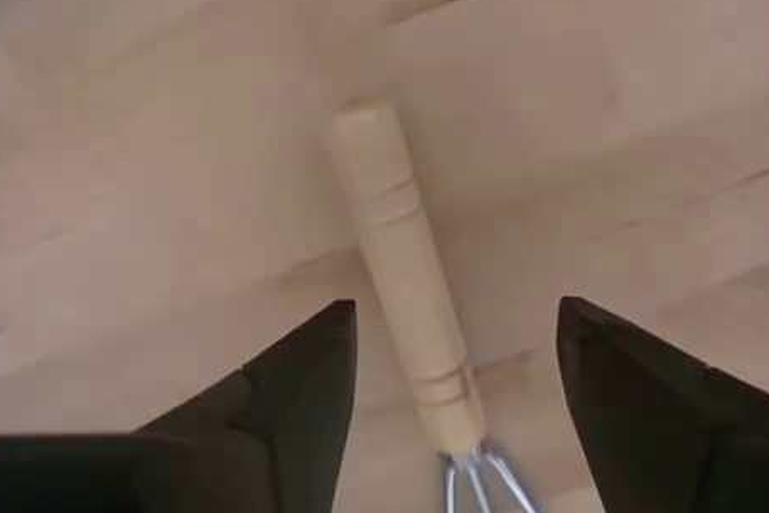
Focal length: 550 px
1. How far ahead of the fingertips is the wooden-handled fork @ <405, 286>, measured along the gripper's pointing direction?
That'd be 0.021 m.
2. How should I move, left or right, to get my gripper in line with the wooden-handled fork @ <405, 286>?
Left, as far as I can tell.
